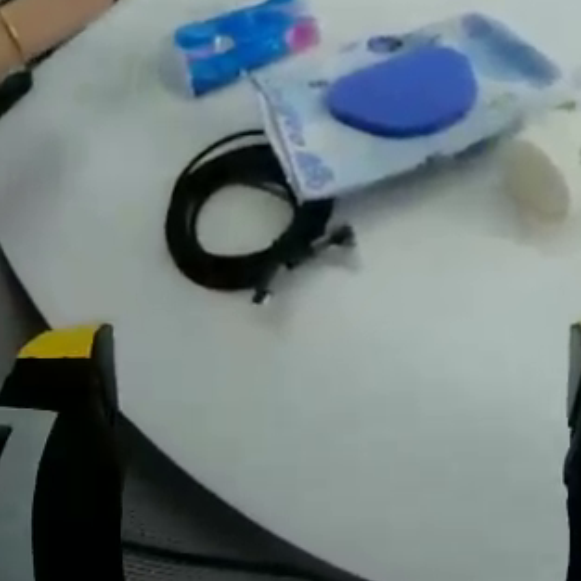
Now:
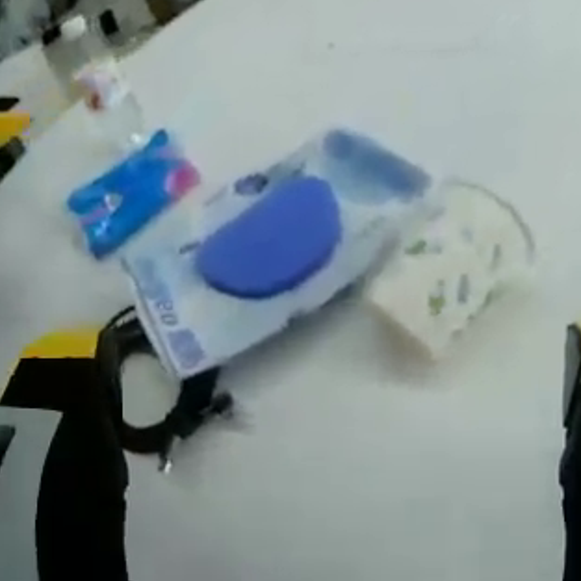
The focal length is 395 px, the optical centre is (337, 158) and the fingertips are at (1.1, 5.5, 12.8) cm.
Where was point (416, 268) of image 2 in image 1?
[568, 121]
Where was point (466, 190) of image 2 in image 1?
out of view
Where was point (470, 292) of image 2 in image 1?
out of view
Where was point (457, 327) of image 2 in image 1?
out of view
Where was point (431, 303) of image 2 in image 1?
out of view
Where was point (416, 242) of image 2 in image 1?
[565, 102]
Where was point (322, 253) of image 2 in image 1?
[459, 109]
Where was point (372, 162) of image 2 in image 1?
[506, 47]
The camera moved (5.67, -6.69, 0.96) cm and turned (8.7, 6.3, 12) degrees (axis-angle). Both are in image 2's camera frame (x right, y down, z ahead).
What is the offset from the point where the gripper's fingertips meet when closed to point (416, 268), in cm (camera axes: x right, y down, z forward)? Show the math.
Same point in image 1: (568, 121)
Lens distortion: too large to triangulate
Depth by eye ≈ 18.3 cm
Right of the camera ≈ 3.8 cm
Down from the camera ≈ 5.3 cm
From the fingertips = (right, down, depth) - fingertips = (3.8, 5.3, 18.3) - (1.1, 5.5, 12.8) = (2.7, -0.2, 5.5) cm
Would the fingertips close on that exact spot? no
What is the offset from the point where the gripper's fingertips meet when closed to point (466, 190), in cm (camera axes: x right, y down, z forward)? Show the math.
Same point in image 1: out of view, so can't triangulate
Depth by eye ≈ 19.7 cm
Right of the camera ≈ 6.7 cm
Down from the camera ≈ 1.6 cm
From the fingertips = (right, down, depth) - fingertips = (6.7, 1.6, 19.7) - (1.1, 5.5, 12.8) = (5.6, -3.9, 6.9) cm
Would the fingertips close on that exact spot? no
